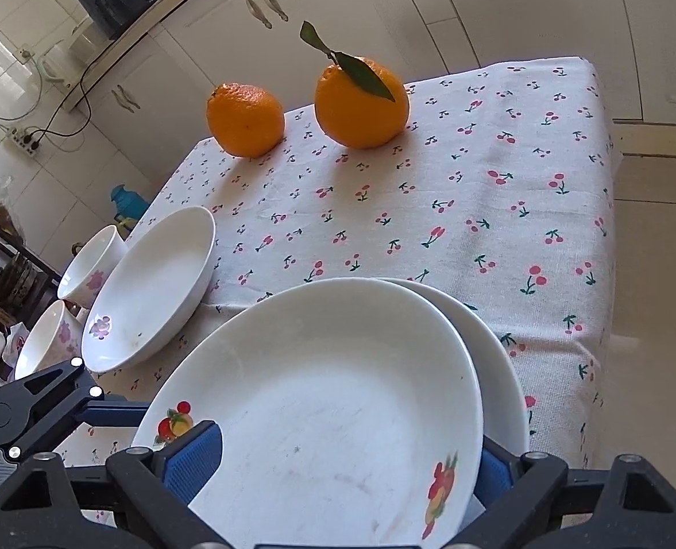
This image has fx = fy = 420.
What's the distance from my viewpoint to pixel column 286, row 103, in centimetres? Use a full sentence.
The distance from the camera to pixel column 286, row 103 is 128.2 cm.

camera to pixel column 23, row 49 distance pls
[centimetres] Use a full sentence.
The range from the camera to pixel column 23, row 49 is 139.8 cm.

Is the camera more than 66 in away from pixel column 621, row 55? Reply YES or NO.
NO

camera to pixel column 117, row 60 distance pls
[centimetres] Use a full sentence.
Pixel column 117, row 60 appears at a camera distance of 129.0 cm.

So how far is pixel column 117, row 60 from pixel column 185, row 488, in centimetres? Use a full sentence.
Pixel column 117, row 60 and pixel column 185, row 488 are 166.1 cm apart.

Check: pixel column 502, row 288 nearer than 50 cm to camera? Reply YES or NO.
YES

